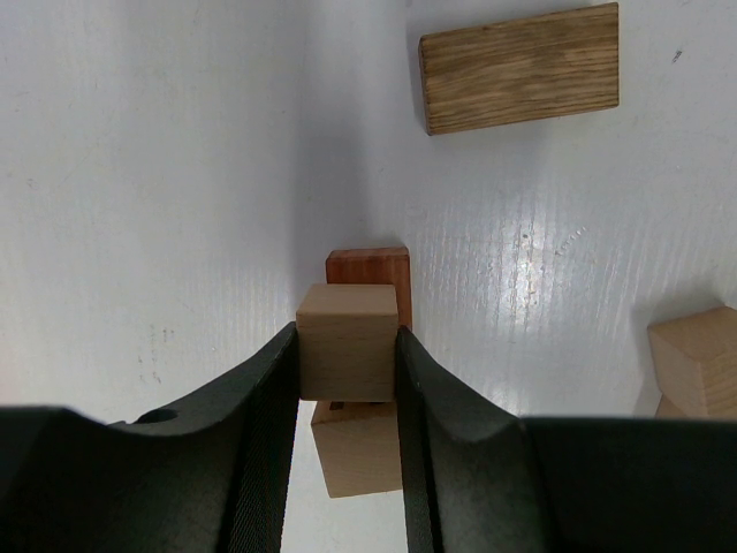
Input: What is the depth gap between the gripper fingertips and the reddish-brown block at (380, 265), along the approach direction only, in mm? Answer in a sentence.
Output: Measured along the approach axis, the fingertips are short of the reddish-brown block at (380, 265) by 22 mm.
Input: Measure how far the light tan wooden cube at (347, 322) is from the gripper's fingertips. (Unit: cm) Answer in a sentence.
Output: From the end effector fingertips to the light tan wooden cube at (347, 322) it is 2.1 cm.
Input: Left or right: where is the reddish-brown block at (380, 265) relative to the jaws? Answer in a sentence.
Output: The lateral correction needed for the reddish-brown block at (380, 265) is to the right.
